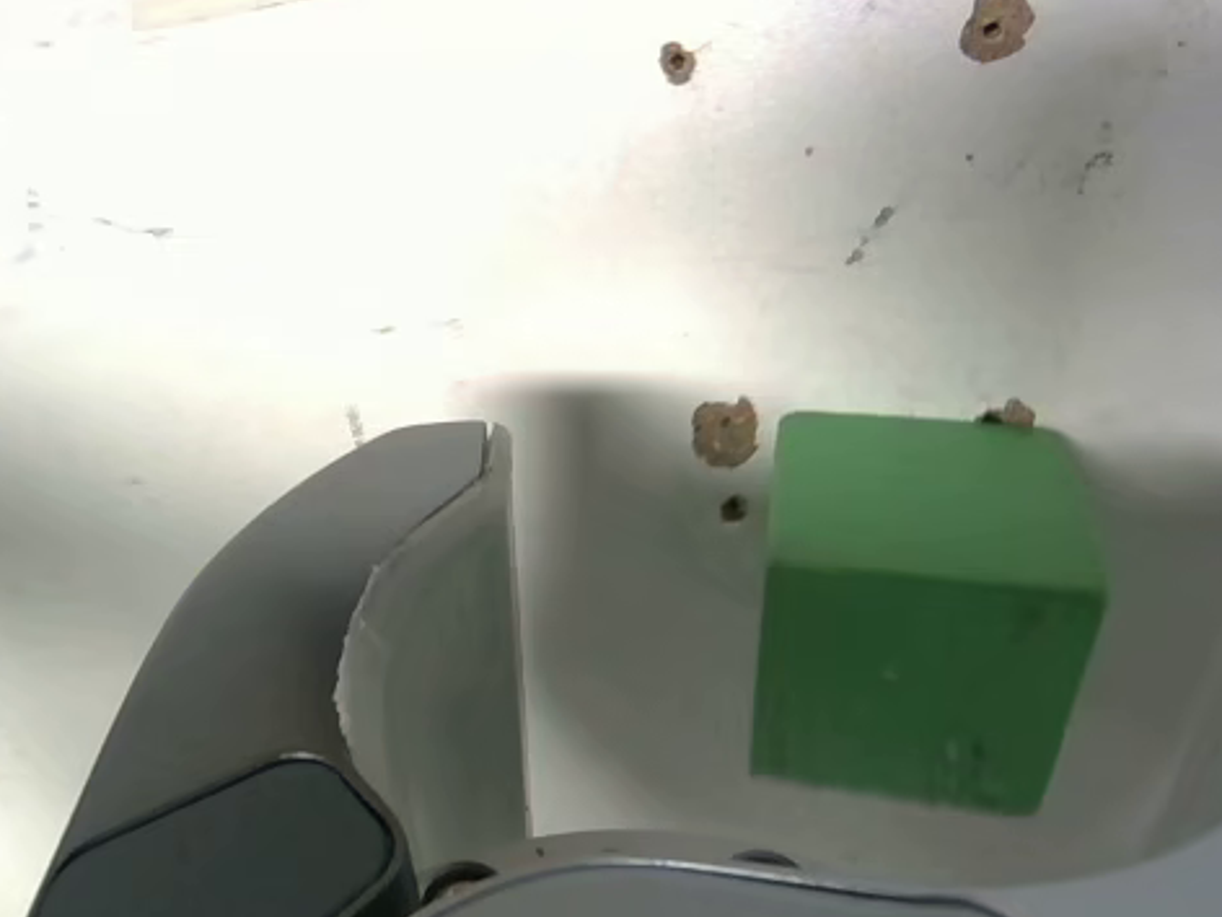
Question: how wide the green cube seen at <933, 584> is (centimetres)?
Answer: Just about 3.6 cm.

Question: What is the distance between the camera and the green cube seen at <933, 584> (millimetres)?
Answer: Maybe 115 mm.

